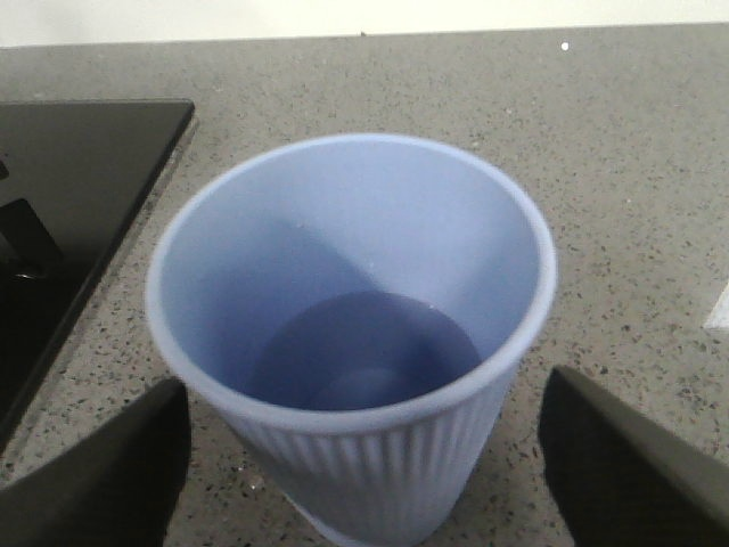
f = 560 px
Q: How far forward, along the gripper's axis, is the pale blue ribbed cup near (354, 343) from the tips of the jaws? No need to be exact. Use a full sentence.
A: In the pointing direction, the distance still to close between the jaws and the pale blue ribbed cup near (354, 343) is 6 centimetres.
